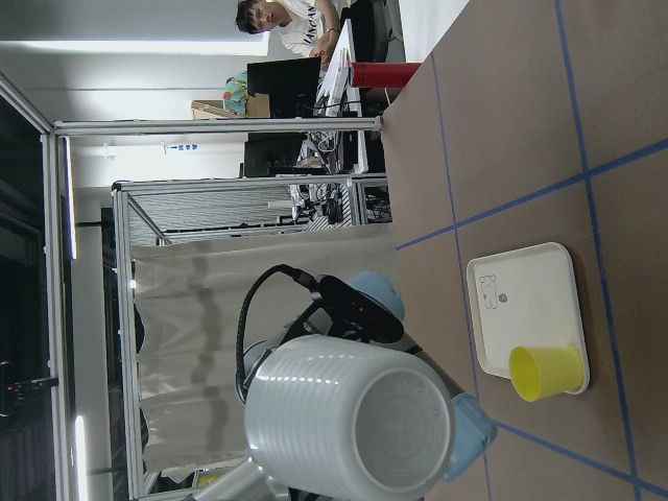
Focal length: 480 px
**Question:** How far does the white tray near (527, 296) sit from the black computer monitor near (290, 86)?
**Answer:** approximately 167.3 centimeters

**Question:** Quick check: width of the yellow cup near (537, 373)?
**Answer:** approximately 6.7 centimeters

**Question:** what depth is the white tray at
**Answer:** approximately 79.9 centimeters

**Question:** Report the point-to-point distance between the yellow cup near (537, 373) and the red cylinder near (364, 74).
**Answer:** approximately 91.1 centimeters

